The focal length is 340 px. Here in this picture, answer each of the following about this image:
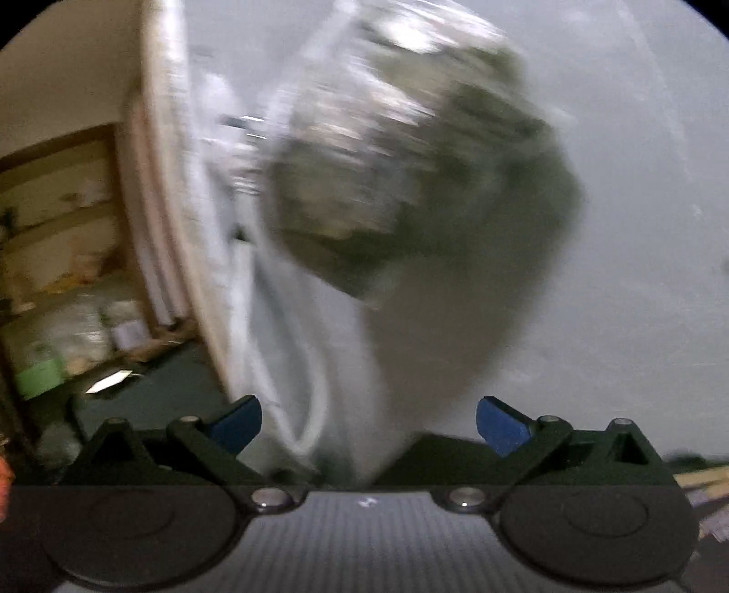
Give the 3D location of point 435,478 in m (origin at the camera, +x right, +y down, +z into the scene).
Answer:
(0.078, 0.198, 0.366)

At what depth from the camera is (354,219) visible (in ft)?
0.792

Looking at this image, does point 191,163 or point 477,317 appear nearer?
point 477,317

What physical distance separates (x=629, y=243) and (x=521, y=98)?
15.9 cm

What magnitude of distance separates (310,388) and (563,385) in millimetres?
457

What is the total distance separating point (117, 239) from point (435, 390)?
1.612 metres

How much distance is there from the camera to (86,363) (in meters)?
1.124

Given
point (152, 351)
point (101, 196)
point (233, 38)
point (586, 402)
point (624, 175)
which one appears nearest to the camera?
point (624, 175)

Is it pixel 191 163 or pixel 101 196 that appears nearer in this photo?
pixel 191 163

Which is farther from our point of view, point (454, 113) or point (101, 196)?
point (101, 196)

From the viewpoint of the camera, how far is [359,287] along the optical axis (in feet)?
1.019

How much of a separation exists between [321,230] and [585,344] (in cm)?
27.3

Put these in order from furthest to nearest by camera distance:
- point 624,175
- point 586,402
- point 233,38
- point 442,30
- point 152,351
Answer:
point 152,351, point 233,38, point 586,402, point 624,175, point 442,30

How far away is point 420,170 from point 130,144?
1.750 m

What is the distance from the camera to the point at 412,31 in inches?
6.92

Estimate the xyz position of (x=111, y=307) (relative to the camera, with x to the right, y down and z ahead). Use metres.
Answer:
(-1.199, -0.026, 1.235)

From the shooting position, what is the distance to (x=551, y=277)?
0.295 meters

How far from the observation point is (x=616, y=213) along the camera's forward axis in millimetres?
230

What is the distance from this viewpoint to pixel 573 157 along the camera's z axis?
0.785ft

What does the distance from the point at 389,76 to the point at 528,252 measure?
0.679ft

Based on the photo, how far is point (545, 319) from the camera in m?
0.313

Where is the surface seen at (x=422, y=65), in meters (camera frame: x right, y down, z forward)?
(0.034, -0.164, 0.179)

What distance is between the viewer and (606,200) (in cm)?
23.3
